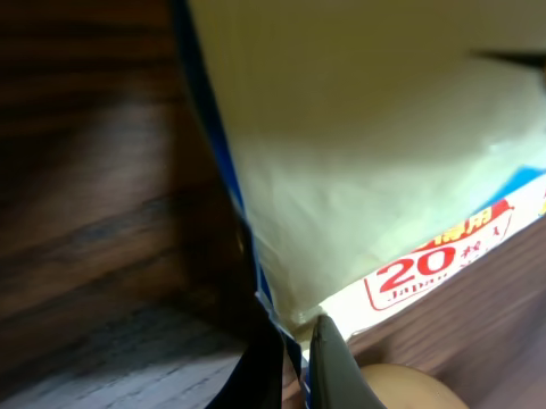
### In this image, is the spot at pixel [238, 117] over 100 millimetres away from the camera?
no

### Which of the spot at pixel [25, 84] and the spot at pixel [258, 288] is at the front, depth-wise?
the spot at pixel [25, 84]

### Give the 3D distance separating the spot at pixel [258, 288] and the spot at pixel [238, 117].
40 millimetres

